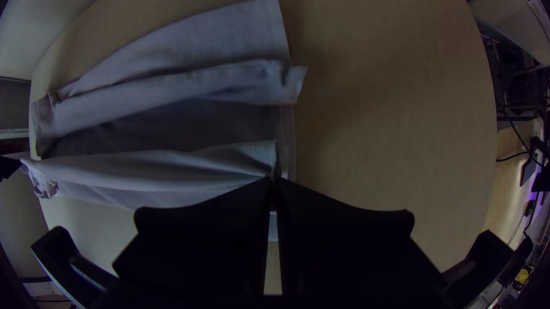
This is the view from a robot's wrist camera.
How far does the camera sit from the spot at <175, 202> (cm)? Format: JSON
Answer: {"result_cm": 17.2}
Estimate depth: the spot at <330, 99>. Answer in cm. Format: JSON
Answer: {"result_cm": 17.0}
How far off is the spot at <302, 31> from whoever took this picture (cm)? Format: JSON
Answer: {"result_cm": 17.0}
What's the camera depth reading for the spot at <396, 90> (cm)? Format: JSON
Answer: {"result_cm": 16.4}
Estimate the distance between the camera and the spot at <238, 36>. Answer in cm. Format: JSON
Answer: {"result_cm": 16.6}
